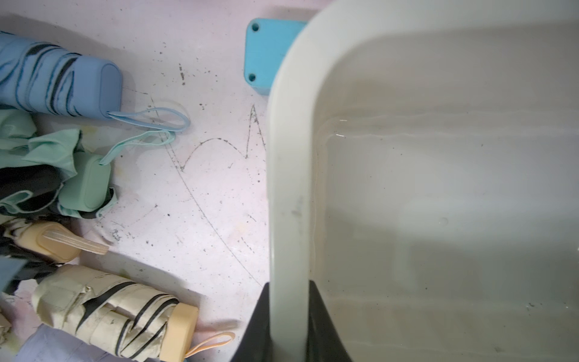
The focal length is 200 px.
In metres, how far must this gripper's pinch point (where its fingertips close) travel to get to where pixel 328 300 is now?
0.118

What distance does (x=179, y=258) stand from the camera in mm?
231

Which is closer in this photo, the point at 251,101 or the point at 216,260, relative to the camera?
the point at 251,101

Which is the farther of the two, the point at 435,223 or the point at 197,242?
the point at 197,242

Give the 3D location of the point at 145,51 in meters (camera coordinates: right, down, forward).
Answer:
(-0.143, -0.119, 0.204)

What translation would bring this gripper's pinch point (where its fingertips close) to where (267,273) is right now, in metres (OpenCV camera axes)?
(-0.022, 0.051, 0.134)

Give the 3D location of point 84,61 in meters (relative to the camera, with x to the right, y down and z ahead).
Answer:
(-0.185, -0.098, 0.185)

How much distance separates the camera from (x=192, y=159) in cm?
21.5

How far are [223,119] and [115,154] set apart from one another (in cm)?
11.8

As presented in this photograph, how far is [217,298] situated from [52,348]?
18.2cm

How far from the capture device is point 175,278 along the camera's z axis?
9.22 inches

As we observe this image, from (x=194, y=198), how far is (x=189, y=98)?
9.6 cm

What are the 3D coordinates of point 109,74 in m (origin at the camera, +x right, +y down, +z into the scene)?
(-0.170, -0.091, 0.194)

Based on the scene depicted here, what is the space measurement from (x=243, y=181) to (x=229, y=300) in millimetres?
131

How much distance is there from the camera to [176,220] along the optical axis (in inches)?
8.86

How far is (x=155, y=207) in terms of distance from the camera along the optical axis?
226 mm

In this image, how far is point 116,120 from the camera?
0.217 meters

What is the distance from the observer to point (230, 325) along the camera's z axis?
236 millimetres

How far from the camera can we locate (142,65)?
0.206 metres

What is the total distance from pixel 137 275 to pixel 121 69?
0.703 ft

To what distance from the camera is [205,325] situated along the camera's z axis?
23.8 cm

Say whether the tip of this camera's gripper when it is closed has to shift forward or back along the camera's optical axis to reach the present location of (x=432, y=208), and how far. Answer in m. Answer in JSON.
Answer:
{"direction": "forward", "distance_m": 0.082}

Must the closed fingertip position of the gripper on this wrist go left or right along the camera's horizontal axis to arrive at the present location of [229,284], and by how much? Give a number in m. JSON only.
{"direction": "left", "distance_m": 0.065}

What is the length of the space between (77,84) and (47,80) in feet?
0.085

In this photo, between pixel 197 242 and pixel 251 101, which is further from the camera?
pixel 197 242
